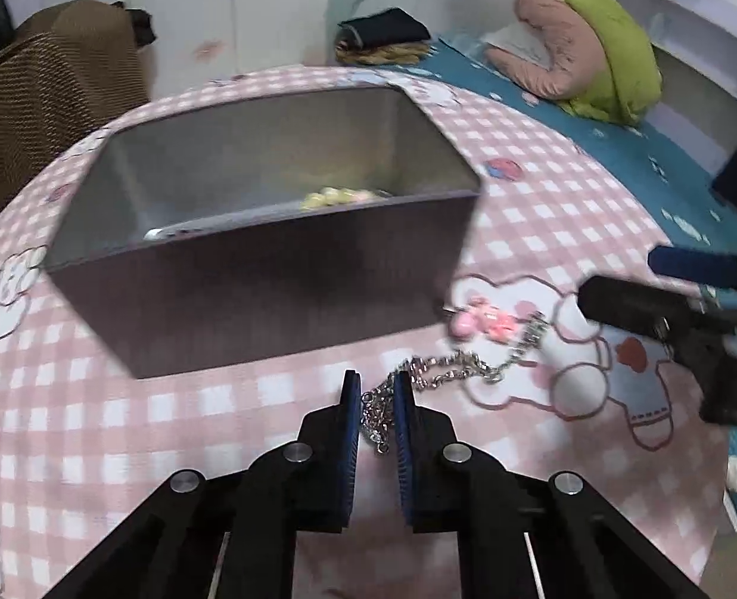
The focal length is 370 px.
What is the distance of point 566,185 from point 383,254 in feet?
0.634

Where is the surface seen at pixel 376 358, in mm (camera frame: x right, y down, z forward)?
(3, 23, 143)

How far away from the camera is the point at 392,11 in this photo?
3.592 ft

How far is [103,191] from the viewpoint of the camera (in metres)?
0.124

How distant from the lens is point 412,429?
87mm

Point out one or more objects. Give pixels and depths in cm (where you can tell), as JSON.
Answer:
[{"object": "silver chain", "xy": [452, 368]}, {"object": "metal tin", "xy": [269, 287], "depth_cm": 10.8}]

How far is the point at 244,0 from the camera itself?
0.956 m

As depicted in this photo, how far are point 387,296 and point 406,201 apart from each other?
4.0 cm

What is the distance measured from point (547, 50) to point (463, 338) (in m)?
1.403

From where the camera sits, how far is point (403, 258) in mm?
114

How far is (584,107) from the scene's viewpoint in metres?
1.011

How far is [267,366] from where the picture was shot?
0.138 meters

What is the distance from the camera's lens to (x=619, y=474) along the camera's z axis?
0.362ft

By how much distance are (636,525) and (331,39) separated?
1.616m

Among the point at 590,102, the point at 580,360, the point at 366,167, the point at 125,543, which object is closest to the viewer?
the point at 125,543

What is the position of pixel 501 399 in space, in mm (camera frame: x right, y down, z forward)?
(52, 39, 133)

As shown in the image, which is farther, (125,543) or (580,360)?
(580,360)

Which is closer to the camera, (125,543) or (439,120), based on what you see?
(125,543)
